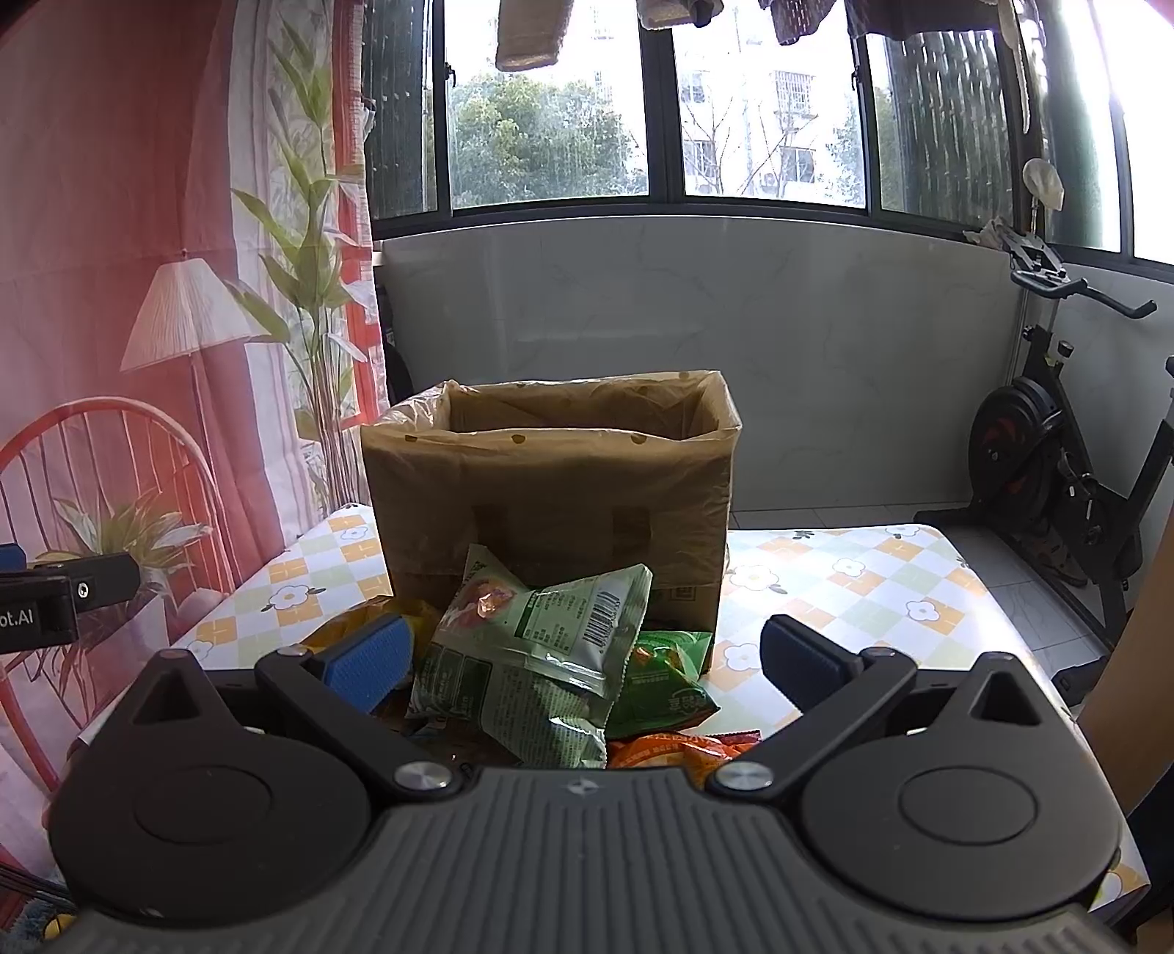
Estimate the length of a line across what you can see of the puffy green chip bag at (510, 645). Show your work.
Physical size ≈ 12.2 cm
Endpoints: (437, 626), (623, 675)
Size in pixels = √((623 - 437)² + (675 - 626)²) = 192 px
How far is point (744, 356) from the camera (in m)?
1.637
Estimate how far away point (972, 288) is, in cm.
146.0
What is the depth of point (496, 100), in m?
1.480
